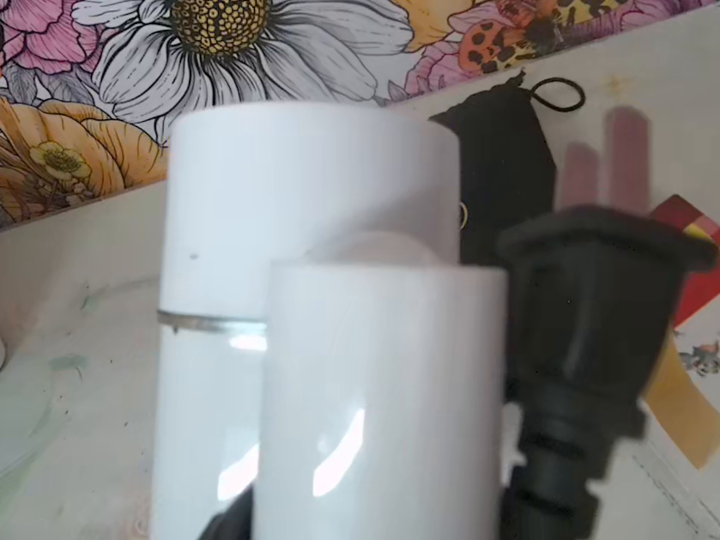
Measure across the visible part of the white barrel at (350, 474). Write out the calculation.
Actual span ≈ 3.0 cm
Edge pixels: (260, 471), (499, 479)
Apparent span = √((499 − 260)² + (479 − 471)²) = 239 px
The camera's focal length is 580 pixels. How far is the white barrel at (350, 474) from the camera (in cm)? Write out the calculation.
Distance = focal length × actual span ÷ apparent span = 580 × 3.0 ÷ 239 = 7.3 cm
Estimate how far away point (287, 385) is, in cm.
7.2
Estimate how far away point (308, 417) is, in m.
0.070
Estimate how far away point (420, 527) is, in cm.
6.7
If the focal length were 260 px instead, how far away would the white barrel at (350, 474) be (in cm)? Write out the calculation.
Distance = focal length × actual span ÷ apparent span = 260 × 3.0 ÷ 239 = 3.3 cm
